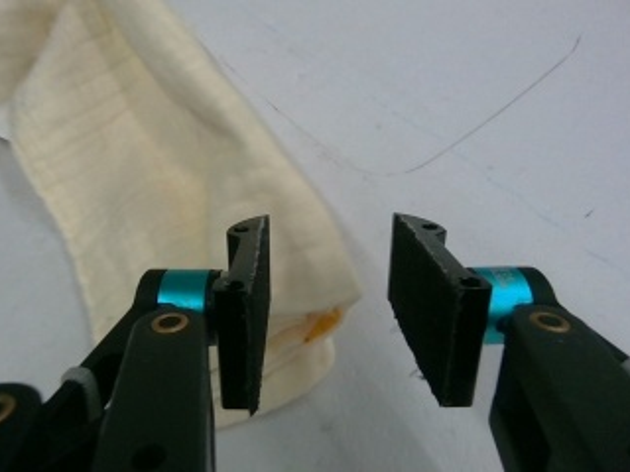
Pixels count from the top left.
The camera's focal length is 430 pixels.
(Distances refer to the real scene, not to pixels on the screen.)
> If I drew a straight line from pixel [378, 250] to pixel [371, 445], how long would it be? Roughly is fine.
~66 millimeters
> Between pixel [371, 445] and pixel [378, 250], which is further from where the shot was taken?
Pixel [378, 250]
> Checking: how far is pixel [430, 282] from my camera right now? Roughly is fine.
~83 millimeters
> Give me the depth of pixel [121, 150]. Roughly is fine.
~189 millimeters
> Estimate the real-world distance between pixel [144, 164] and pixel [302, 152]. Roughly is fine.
~70 millimeters
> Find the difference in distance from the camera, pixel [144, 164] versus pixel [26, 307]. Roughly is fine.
~26 millimeters
